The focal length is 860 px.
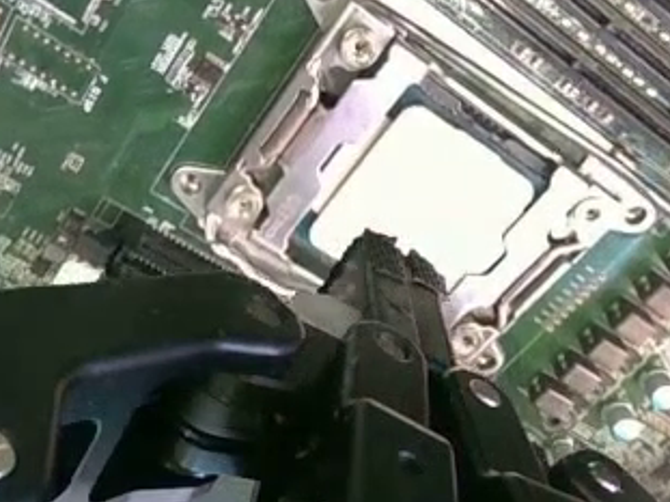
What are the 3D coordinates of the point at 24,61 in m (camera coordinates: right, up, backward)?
(-0.069, 0.042, -0.193)

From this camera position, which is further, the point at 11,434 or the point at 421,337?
the point at 421,337

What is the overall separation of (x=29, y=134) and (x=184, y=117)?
0.037 m

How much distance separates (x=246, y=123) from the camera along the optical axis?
0.658 ft

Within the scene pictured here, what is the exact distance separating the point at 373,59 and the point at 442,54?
0.016 metres

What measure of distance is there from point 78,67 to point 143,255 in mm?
47

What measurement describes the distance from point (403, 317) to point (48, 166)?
11.0 centimetres

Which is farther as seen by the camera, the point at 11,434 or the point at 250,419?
the point at 250,419

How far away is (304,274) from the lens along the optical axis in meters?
0.213

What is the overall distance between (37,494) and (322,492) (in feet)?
0.105

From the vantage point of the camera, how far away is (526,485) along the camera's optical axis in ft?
0.320

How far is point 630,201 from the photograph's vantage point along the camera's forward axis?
210mm

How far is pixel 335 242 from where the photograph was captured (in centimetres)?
20.7

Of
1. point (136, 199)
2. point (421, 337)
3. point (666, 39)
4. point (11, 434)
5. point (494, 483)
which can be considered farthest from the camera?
point (136, 199)

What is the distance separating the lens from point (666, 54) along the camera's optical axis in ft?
0.628

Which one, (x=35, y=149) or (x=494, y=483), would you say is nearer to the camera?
(x=494, y=483)

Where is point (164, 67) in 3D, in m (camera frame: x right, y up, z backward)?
(-0.038, 0.040, -0.194)

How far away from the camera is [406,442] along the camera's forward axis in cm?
9.3

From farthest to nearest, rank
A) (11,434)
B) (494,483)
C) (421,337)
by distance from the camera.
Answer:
1. (421,337)
2. (494,483)
3. (11,434)

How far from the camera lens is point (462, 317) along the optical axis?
0.222m

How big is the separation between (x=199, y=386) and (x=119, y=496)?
0.016m

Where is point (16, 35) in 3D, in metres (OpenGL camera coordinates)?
(-0.069, 0.047, -0.190)

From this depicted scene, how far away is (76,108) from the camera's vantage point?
0.651 ft
